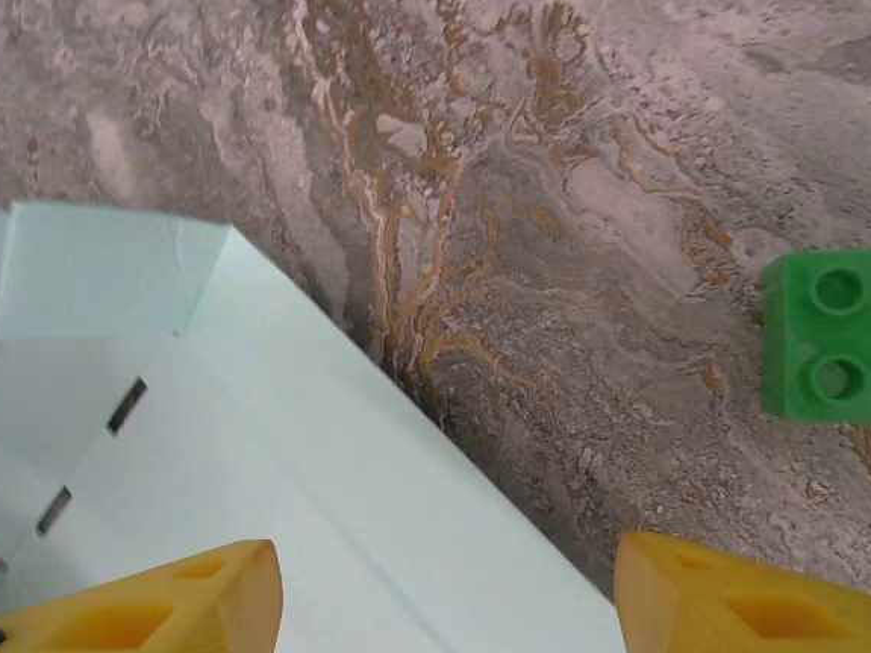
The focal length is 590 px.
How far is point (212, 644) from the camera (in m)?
0.07
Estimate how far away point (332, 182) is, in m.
0.16
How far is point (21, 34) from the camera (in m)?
0.20
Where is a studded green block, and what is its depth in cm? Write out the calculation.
Location: (841, 309)
Endpoints: (842, 250), (842, 420)
Apparent size = 420 - 250 = 170 px
Real size ≈ 3.1 cm
Depth = focal length * real size / apparent size = 590 * 3.1 / 170 = 10.8 cm
